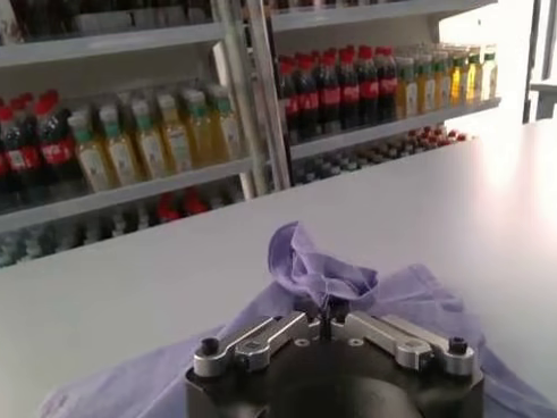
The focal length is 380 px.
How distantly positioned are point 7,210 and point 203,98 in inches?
21.59

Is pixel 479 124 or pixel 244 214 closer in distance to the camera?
pixel 244 214

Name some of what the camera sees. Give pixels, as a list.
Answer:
- T-shirt (321, 273)

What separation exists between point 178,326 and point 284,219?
20.7cm

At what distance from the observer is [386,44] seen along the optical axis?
5.033 feet

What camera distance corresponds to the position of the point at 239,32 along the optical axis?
964mm

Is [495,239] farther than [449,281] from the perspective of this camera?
Yes

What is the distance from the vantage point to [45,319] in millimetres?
365

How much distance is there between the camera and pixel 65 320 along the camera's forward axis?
35.9 centimetres

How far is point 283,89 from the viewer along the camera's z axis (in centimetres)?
107.5

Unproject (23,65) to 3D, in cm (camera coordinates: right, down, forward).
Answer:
(-72.6, -40.8, 110.6)

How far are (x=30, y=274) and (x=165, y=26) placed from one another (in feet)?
2.442

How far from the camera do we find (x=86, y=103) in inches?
42.53

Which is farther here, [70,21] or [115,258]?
[70,21]

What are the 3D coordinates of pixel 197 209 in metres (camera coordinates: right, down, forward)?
(-0.232, 0.002, 1.104)

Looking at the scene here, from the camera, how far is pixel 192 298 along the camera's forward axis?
14.22 inches

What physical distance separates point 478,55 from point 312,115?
2.177ft

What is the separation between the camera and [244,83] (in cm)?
98.6
